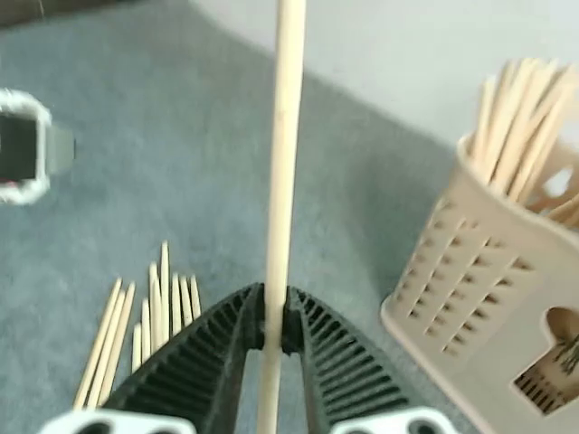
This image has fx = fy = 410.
sensor-to-point at (398,169) distance (metres): 0.44
depth reading for the point at (478,190) (metres): 0.20
the point at (161,372) z-depth (metres): 0.09
lens-to-point at (147,198) distance (metres): 0.37
straight-line distance the point at (478,190) to the point at (384,331) (metres): 0.15
estimated 3D distance, the point at (147,198) to the point at (398,169) (metres): 0.26
lens-to-point at (507,229) distance (metres): 0.19
farther object (the point at (531,198) | the point at (384,331)): point at (384,331)
